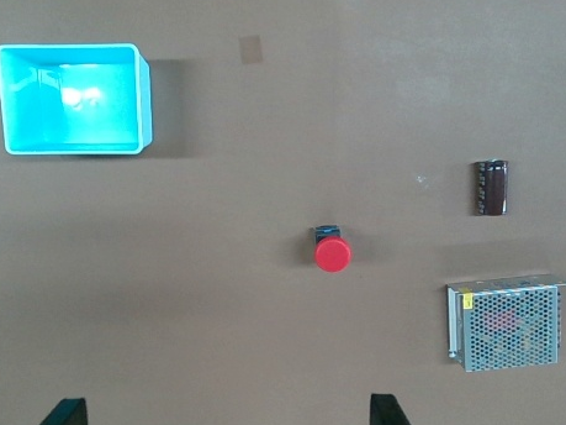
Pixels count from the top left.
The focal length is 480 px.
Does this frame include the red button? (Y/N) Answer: Y
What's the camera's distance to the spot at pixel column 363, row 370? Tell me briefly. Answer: The depth is 60.7 centimeters.
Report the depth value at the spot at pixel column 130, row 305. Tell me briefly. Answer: 58.5 centimeters.
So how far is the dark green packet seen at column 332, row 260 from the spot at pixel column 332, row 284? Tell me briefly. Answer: This photo doesn't show any dark green packet.
